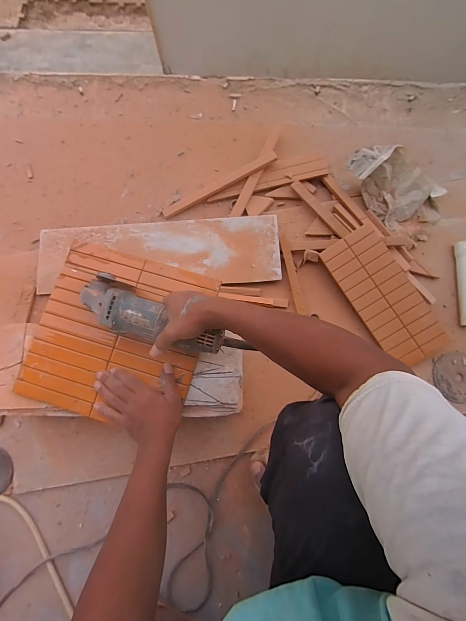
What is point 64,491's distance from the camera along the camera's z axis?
0.583 m

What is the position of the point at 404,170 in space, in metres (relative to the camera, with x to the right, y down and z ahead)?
(0.363, -0.296, 0.612)

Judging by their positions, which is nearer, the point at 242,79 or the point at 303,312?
the point at 303,312

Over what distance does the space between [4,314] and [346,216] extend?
2.582 feet

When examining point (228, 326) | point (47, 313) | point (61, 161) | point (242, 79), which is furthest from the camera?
point (242, 79)

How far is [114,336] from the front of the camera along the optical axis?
20.53 inches

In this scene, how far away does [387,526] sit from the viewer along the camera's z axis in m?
0.177

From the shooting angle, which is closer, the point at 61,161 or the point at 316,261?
the point at 316,261

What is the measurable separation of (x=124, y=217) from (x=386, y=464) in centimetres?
70.0

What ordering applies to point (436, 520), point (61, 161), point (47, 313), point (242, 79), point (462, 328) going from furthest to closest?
point (242, 79) → point (61, 161) → point (462, 328) → point (47, 313) → point (436, 520)

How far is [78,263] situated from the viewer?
1.785 feet

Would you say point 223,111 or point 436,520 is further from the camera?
point 223,111

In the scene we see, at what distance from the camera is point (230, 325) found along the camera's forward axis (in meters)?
0.388

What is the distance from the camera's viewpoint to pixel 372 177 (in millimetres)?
640

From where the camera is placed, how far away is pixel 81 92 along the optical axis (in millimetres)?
799

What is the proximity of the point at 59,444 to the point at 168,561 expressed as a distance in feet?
1.021

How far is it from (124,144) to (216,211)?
301 millimetres

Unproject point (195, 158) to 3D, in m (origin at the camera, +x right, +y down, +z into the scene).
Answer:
(-0.093, -0.378, 0.720)

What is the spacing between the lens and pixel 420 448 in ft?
0.627

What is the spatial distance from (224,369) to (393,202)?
1.713 feet

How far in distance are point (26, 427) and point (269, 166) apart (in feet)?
2.560

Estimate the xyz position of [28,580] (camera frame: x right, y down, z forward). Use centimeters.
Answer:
(-39.7, 52.4, 56.2)

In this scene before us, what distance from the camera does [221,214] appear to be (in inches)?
27.17
